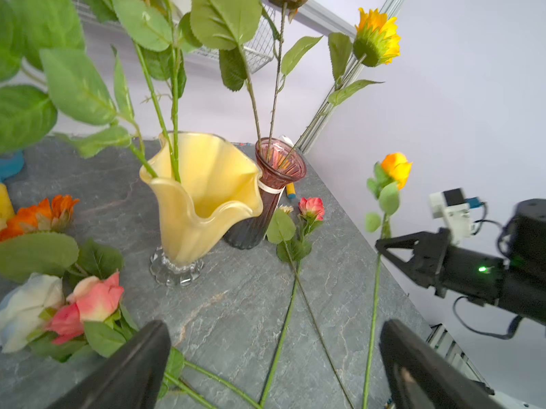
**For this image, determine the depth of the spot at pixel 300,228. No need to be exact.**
Estimated at 62 centimeters.

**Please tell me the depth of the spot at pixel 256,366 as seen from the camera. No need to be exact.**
Around 38 centimeters.

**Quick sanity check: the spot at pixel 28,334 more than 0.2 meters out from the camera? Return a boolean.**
True

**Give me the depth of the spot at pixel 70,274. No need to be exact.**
It's 33 centimeters away.

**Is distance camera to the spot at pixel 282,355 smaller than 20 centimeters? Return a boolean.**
False

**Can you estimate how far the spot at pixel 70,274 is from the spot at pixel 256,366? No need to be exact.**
The distance is about 31 centimeters.

